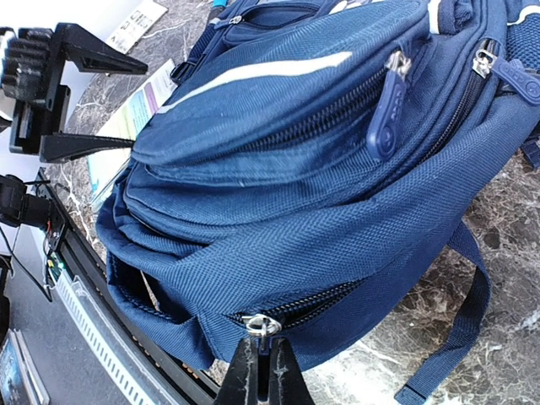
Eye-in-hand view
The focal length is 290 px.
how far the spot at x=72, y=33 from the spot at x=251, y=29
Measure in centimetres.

Around 19.6 centimetres.

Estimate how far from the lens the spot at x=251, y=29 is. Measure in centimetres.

Around 28.7 centimetres.

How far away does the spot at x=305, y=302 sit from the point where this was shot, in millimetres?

Around 99 millimetres.

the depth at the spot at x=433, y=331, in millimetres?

Around 183 millimetres.

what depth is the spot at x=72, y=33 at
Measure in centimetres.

Around 16.0 centimetres.

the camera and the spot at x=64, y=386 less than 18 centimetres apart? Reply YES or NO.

NO.

